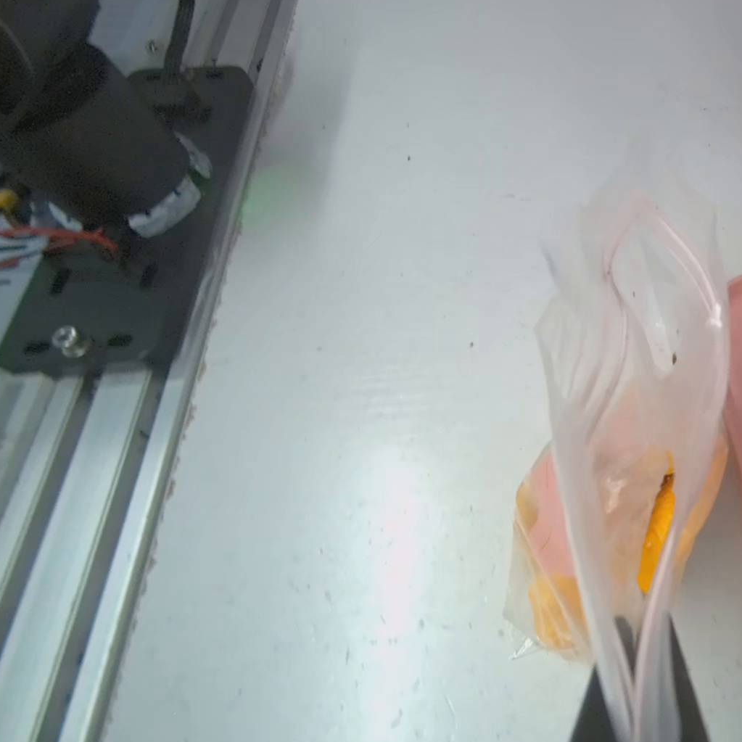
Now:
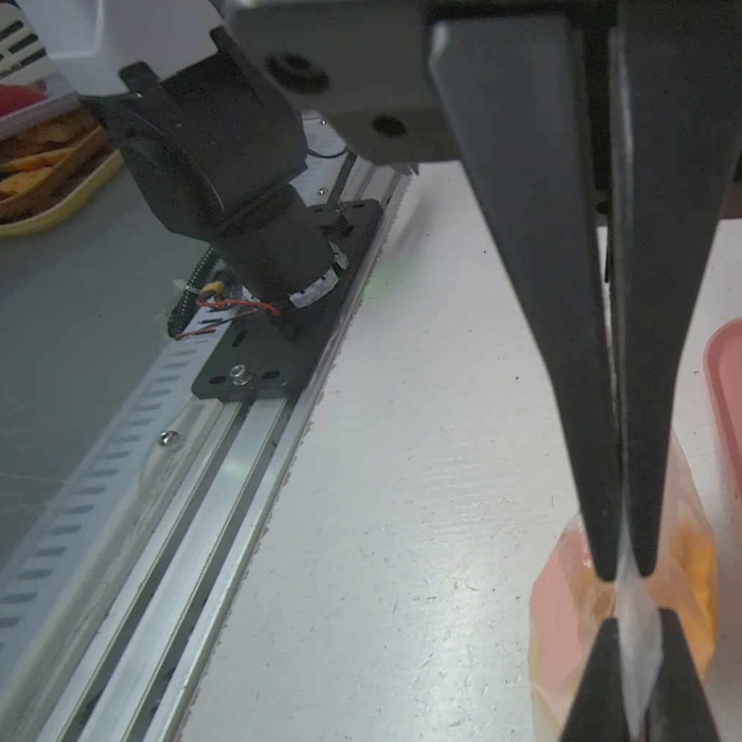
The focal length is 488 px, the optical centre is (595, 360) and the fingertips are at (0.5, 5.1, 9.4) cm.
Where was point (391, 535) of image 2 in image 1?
[329, 562]
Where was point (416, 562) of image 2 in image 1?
[367, 595]
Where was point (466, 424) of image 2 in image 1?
[413, 407]
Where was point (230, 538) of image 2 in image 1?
[100, 576]
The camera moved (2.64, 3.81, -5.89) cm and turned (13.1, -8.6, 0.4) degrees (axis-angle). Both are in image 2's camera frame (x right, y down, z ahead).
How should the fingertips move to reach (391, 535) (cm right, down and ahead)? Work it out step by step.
In image 1: (329, 562)
Lens distortion: small
With the camera's turn undone = (329, 562) rotated by (-13.1, 8.6, -0.4) degrees = (392, 690)
Disparity in y = 690 − 535 = 155 px
Pixels from centre = 690 − 360 = 330 px
Depth = (focal length × move down − pixels from centre × move ahead) / disparity = (488 × 3.81 − 330 × (-5.89)) / 155 = (1859.28 − (-1943.7)) / 155 = 3802.98 / 155 = 24.5 cm
Right of the camera ≈ -10.3 cm
Down from the camera ≈ 8.2 cm
From the fingertips = (right, down, depth) − fingertips = (-10.3, 8.2, 24.5) − (0.5, 5.1, 9.4) = (-10.8, 3.1, 15.1) cm
Would the fingertips close on that exact spot? no
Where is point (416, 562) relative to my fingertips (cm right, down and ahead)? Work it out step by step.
In image 1: (367, 595)
Lens distortion: small
With the camera's turn undone = (367, 595) rotated by (-13.1, 8.6, -0.4) degrees = (427, 733)
Disparity in y = 733 − 562 = 171 px
Pixels from centre = 733 − 360 = 373 px
Depth = (focal length × move down − pixels from centre × move ahead) / disparity = (488 × 3.81 − 373 × (-5.89)) / 171 = (1859.28 − (-2196.97)) / 171 = 4056.25 / 171 = 23.7 cm
Right of the camera ≈ -8.7 cm
Down from the camera ≈ 9.2 cm
From the fingertips = (right, down, depth) − fingertips = (-8.7, 9.2, 23.7) − (0.5, 5.1, 9.4) = (-9.2, 4.1, 14.3) cm
Would the fingertips close on that exact spot? no
